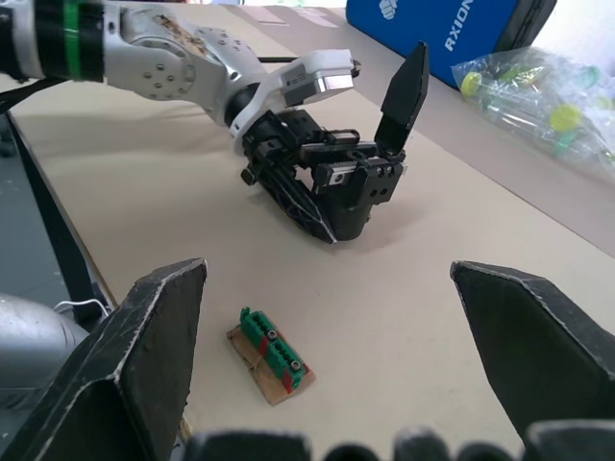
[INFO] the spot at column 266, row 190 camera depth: 30.7 cm
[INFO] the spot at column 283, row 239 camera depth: 28.7 cm
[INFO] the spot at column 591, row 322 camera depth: 6.6 cm
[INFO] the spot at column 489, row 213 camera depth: 37.7 cm
